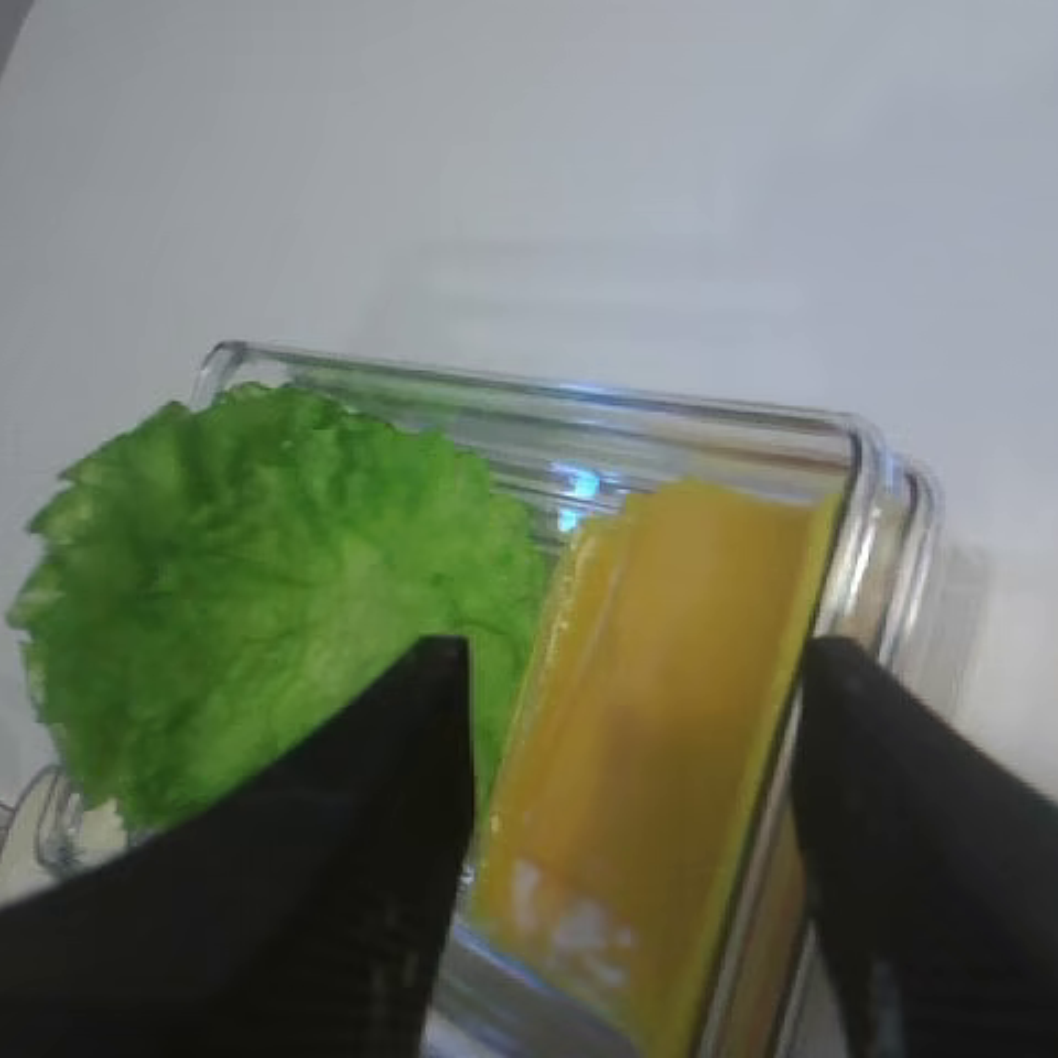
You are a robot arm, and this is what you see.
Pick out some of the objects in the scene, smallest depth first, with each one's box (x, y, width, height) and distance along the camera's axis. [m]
- clear plastic container: [194, 342, 745, 716], 0.249 m
- green lettuce leaf: [9, 384, 538, 445], 0.271 m

